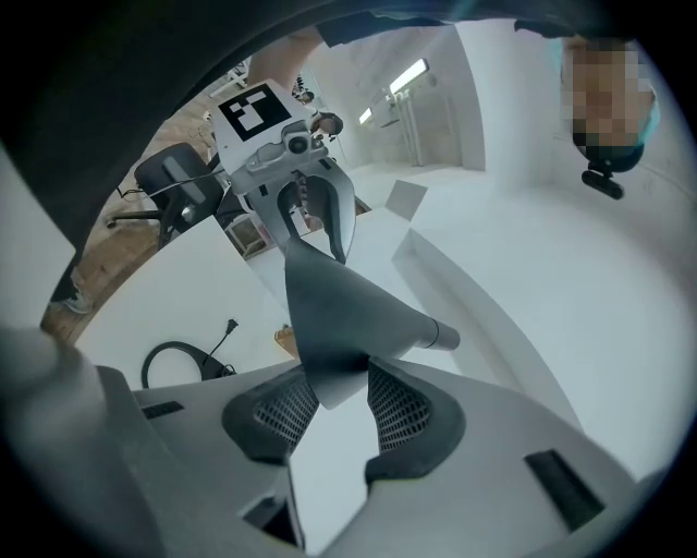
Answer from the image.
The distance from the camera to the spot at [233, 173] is 124mm.
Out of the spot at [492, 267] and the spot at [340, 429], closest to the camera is the spot at [340, 429].
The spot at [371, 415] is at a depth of 418mm.
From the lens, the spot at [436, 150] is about 2313mm away.
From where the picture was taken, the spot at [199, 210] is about 588mm away.
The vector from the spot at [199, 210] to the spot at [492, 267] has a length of 1250mm.
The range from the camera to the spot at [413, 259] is 899mm.
